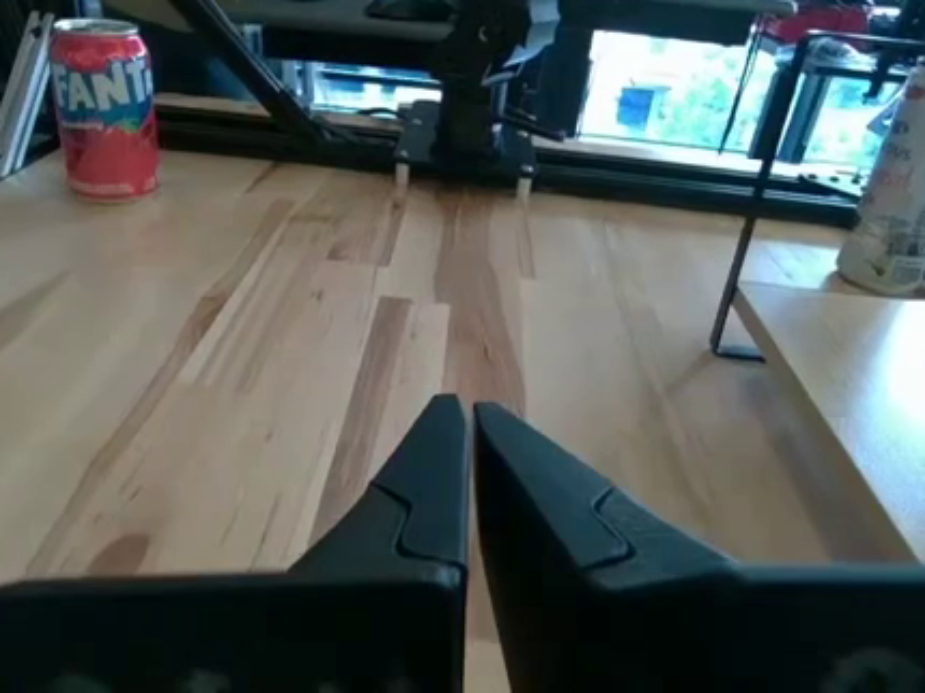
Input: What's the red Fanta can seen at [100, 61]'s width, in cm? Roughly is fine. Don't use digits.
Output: Six centimetres.
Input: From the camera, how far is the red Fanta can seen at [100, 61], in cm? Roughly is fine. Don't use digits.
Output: Forty-seven centimetres.
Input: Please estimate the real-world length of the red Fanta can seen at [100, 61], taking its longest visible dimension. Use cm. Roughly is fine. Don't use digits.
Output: Twelve centimetres.
